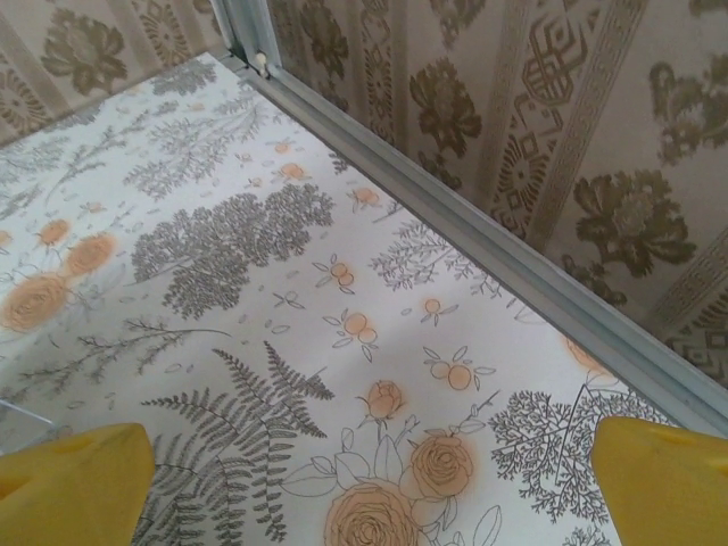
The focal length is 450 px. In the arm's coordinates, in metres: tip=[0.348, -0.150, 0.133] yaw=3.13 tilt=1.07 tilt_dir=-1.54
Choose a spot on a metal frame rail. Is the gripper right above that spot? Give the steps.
Metal frame rail: pixel (511, 273)
Where the gripper would land: (397, 517)
Offset right in the picture ~ 0.075 m
Offset up in the picture ~ 0.130 m
Picture right, in the arm's axes = (cos(yaw), sin(yaw)) = (cos(3.13), sin(3.13)) = (-1.000, 0.012)
Picture up, in the arm's axes = (-sin(yaw), cos(yaw)) = (-0.012, -1.000)
Move = offset right * picture right + offset up * picture up = 0.075 * (-1.000, 0.012) + 0.130 * (-0.012, -1.000) = (-0.077, -0.129) m
New position = tip + move = (0.348, -0.150) + (-0.077, -0.129) = (0.271, -0.279) m
Distance to move = sqrt((-0.077)**2 + (-0.129)**2) = 0.150 m
Lined up (within 0.02 m)? 0.150 >= 0.02, so no
